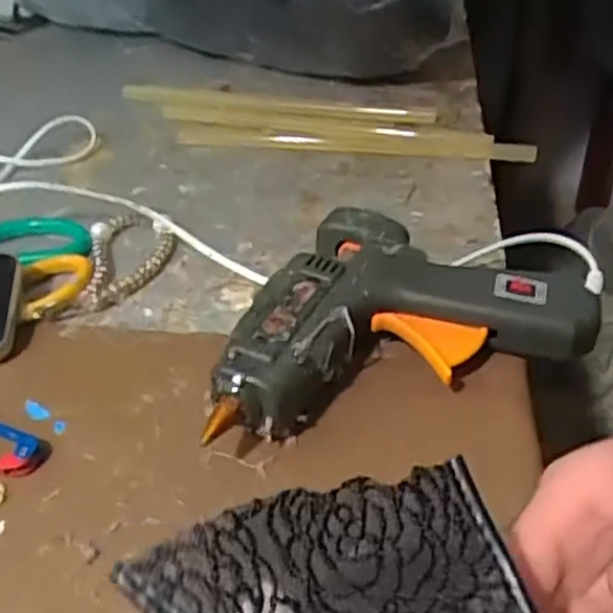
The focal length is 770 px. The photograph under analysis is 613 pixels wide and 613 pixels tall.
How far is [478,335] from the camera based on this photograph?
393 mm

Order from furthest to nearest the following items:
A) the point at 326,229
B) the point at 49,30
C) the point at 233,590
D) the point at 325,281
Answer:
the point at 49,30, the point at 326,229, the point at 325,281, the point at 233,590

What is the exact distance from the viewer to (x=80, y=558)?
12.77 inches

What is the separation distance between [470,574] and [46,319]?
308mm

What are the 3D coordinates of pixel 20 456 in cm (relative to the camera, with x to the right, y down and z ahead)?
(-13.5, 7.1, 36.2)

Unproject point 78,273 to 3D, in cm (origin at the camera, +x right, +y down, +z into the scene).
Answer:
(-14.1, -2.0, 47.6)

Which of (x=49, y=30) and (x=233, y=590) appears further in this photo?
(x=49, y=30)

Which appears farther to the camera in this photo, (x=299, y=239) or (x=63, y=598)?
(x=299, y=239)

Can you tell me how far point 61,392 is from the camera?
1.319 ft

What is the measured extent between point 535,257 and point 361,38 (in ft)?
2.909

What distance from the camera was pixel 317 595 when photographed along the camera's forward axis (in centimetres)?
21.0

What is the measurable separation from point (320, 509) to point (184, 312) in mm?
250

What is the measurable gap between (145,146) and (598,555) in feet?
1.574

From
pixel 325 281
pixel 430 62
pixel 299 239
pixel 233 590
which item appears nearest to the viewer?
pixel 233 590

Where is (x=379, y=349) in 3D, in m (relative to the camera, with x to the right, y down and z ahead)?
(0.039, 0.023, 0.411)

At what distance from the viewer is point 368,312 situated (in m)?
0.397

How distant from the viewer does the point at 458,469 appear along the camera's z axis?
226 mm

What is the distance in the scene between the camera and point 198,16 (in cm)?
69.9

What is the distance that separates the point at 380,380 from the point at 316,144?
0.828 ft

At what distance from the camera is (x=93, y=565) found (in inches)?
12.66

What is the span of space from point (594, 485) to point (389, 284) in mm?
180

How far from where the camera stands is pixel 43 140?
0.611 meters

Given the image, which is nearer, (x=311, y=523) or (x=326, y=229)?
(x=311, y=523)
